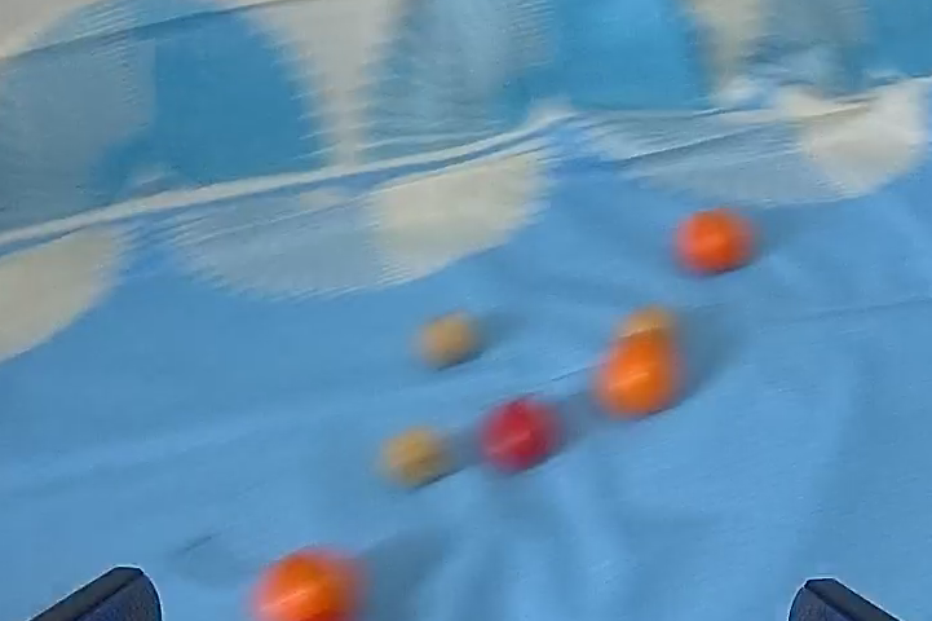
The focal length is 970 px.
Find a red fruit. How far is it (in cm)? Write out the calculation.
Pixel: (518, 435)
Opposite edges: (482, 453), (555, 416)
Size in pixels = sqrt((555 - 482)**2 + (453 - 416)**2) = 82 px
Real size ~ 3.6 cm
Depth = focal length * real size / size in pixels = 970 * 3.6 / 82 = 42.6 cm
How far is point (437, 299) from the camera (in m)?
0.54
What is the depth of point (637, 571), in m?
0.37
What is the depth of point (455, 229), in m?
0.59
